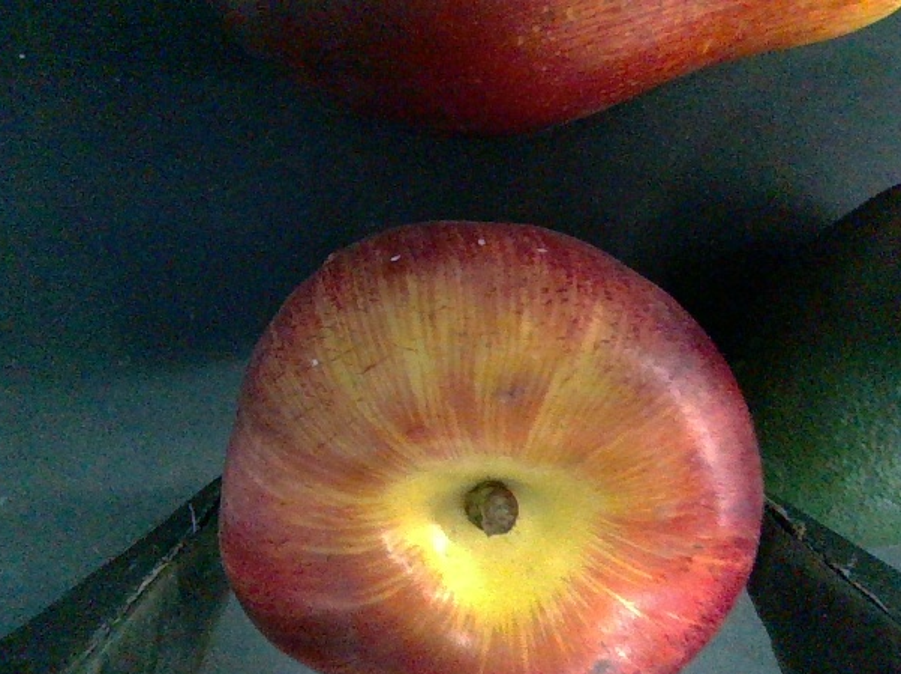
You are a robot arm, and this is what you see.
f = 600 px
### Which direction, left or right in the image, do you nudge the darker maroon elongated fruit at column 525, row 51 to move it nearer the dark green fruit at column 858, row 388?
right

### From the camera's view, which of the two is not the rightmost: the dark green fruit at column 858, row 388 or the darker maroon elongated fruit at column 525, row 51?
the darker maroon elongated fruit

